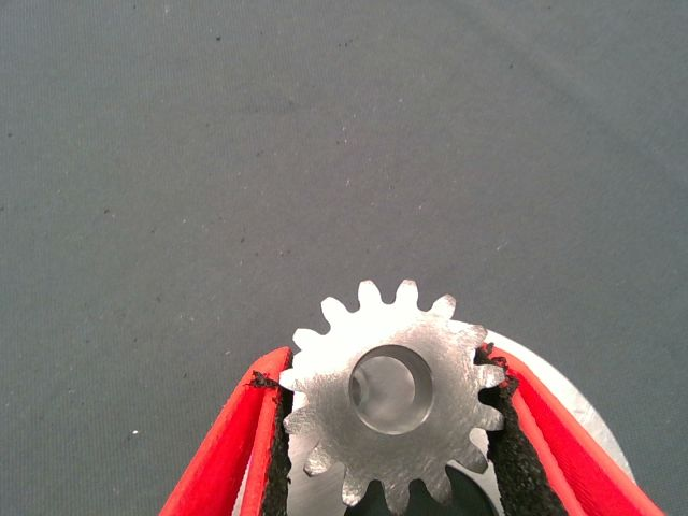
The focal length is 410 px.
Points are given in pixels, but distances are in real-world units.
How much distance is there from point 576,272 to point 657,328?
0.110ft

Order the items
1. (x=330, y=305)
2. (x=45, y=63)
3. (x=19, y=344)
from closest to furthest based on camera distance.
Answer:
(x=330, y=305), (x=19, y=344), (x=45, y=63)

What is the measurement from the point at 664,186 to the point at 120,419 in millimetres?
216

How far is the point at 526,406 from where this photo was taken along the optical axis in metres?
0.073

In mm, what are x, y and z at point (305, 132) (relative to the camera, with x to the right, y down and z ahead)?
(-17, -46, 160)

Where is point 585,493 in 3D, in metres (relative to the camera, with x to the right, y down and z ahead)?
(0.035, 0.036, 0.061)

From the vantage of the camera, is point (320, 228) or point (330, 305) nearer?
point (330, 305)

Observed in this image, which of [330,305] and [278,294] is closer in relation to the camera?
[330,305]

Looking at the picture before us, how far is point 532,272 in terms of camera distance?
0.498 feet

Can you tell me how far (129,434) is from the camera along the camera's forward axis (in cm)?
13.5

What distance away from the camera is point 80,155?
0.152 meters

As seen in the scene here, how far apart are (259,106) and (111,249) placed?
7.6 cm

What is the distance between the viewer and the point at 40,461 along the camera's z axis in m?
0.133

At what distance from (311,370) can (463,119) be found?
0.415 feet

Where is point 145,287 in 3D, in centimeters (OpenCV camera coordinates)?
(-7.2, 1.2, 14.4)

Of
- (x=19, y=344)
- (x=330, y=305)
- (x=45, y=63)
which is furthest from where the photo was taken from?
(x=45, y=63)

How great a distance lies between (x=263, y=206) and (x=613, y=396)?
14.1cm

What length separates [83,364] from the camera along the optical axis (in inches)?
5.46

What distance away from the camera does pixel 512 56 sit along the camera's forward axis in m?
0.170

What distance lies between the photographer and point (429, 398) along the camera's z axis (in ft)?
0.243

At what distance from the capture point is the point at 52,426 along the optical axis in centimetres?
13.5

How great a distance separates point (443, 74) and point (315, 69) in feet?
0.171
